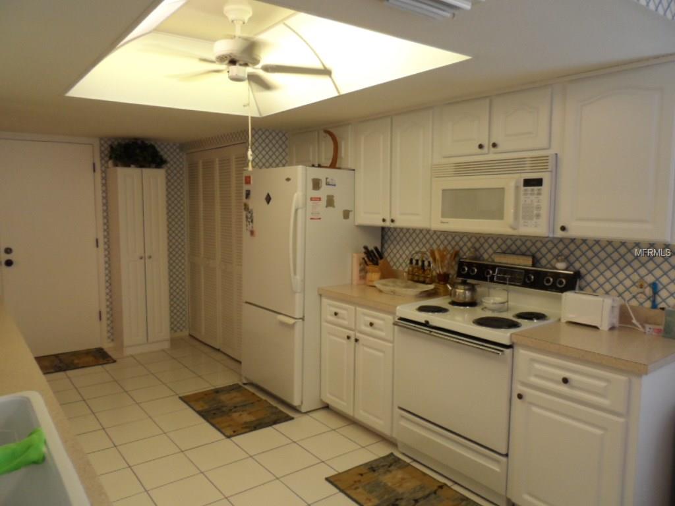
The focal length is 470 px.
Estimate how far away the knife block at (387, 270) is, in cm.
366.6
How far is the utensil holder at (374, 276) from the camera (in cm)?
364.3
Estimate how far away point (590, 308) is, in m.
2.294
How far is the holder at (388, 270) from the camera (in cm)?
366.6
